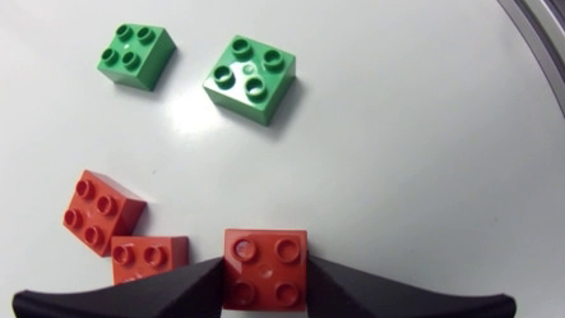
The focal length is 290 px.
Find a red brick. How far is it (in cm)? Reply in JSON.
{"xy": [265, 268], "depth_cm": 10.5}
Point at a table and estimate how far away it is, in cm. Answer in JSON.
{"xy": [443, 170], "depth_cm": 12.3}
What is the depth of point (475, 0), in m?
0.133
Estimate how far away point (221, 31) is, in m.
0.145
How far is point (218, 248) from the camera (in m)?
0.130
